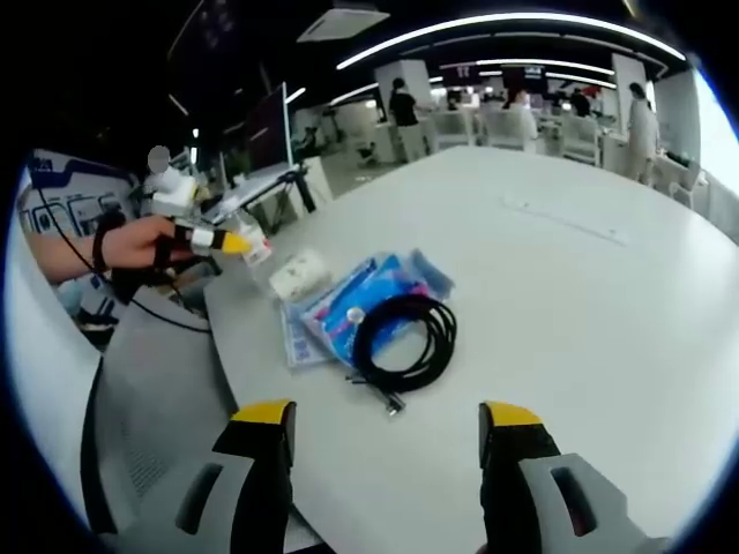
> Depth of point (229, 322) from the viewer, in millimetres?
367 mm
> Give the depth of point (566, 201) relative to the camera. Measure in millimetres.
412 mm
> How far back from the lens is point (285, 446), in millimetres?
77 mm
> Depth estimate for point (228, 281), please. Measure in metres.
0.490 m
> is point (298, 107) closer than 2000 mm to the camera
no
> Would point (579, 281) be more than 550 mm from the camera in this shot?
no
